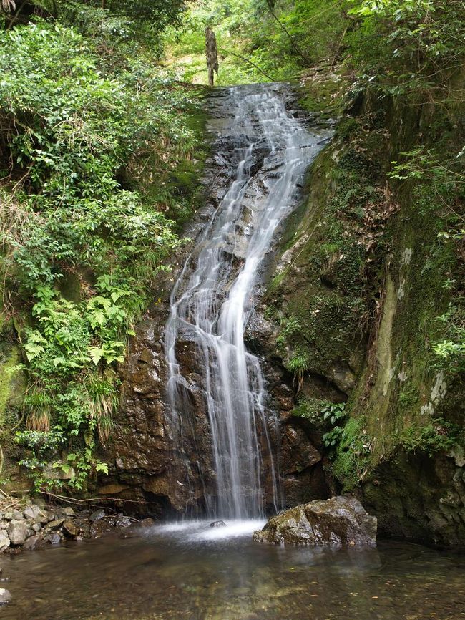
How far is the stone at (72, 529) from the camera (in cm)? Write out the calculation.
Endpoints: (71, 519), (71, 539)
Actual size ≈ 29.2 cm
Size in the image = 539 - 519 = 20 px
Focal length ≈ 480 px
Distance = focal length × actual size / size in the image = 480 × 29.2 / 20 = 700.8 cm
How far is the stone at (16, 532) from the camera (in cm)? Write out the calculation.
Endpoints: (18, 520), (18, 545)
Actual size ≈ 34.6 cm
Size in the image = 545 - 520 = 25 px
Distance = focal length × actual size / size in the image = 480 × 34.6 / 25 = 664.3 cm
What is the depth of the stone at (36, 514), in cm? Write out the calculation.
Endpoints: (23, 511), (47, 519)
Actual size ≈ 36.9 cm
Size in the image = √((47 - 23)² + (519 - 511)²) = 25 px
Distance = focal length × actual size / size in the image = 480 × 36.9 / 25 = 708.5 cm
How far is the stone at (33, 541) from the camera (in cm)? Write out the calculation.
Endpoints: (22, 547), (43, 538)
Actual size ≈ 31.3 cm
Size in the image = √((43 - 22)² + (547 - 538)²) = 23 px
Distance = focal length × actual size / size in the image = 480 × 31.3 / 23 = 653.2 cm
